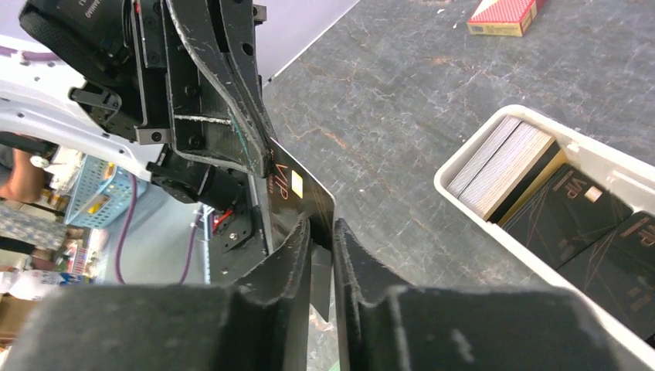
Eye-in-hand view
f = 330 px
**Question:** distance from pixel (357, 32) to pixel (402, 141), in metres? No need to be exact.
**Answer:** 0.27 m

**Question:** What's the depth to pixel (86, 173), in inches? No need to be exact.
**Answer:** 37 in

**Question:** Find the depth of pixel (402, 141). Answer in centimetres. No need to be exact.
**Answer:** 42 cm

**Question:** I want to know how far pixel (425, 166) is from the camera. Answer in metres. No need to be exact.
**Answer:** 0.38 m

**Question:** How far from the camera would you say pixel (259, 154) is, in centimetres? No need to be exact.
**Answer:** 16 cm

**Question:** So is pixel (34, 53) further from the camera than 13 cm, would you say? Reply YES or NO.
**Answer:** YES

